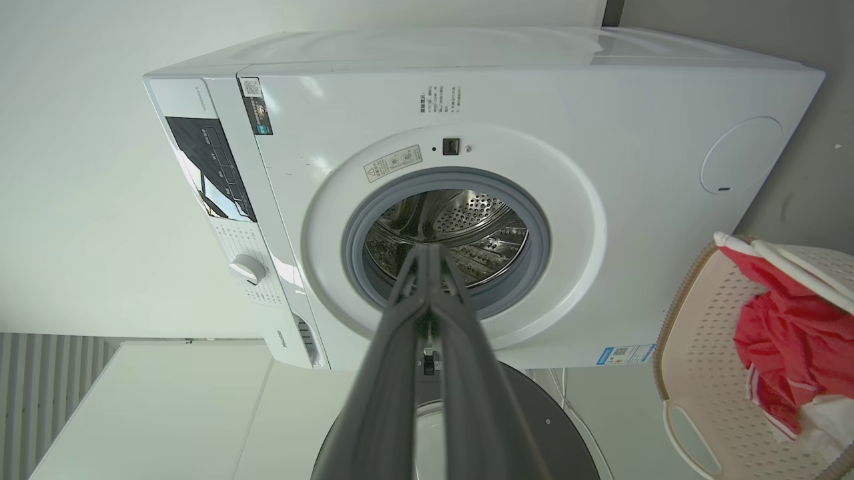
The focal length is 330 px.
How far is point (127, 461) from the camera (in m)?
1.13
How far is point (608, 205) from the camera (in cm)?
47.1
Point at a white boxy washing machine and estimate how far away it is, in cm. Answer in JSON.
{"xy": [558, 149], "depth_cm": 41.9}
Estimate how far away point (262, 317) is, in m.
0.64
